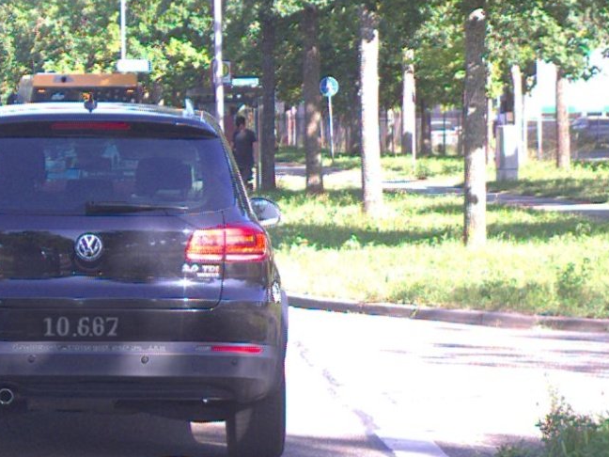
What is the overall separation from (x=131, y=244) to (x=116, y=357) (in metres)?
0.51

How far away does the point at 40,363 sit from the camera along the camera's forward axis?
13880 mm

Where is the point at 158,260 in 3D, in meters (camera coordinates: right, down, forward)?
(-0.63, 0.14, 13.86)

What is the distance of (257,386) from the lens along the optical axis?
45.8 feet

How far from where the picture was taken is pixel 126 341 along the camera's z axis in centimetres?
1391

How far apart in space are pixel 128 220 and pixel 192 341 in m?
0.60

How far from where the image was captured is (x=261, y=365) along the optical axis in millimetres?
14067

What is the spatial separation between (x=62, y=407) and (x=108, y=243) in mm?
733

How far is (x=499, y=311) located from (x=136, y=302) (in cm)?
1377

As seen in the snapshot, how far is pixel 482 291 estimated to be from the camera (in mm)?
28105

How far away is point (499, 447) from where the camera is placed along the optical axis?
16023mm

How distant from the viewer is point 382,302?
28.5 m

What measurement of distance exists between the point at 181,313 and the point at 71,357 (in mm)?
511

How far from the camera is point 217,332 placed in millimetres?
14034

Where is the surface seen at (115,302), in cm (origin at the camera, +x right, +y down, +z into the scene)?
(-81, 32, 1380)

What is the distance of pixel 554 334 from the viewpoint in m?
25.3

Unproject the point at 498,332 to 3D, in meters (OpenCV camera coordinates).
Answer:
(1.53, 0.82, 25.58)
